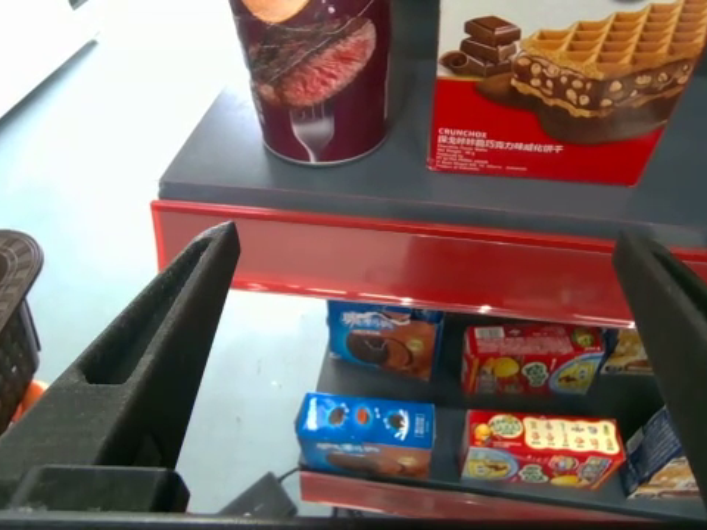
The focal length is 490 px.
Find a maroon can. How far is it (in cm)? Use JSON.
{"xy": [317, 41], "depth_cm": 19.3}
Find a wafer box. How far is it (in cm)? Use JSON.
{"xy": [566, 71], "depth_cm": 18.5}
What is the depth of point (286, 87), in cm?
20.9
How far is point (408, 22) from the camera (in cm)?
29.8
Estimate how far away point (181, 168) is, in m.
0.232
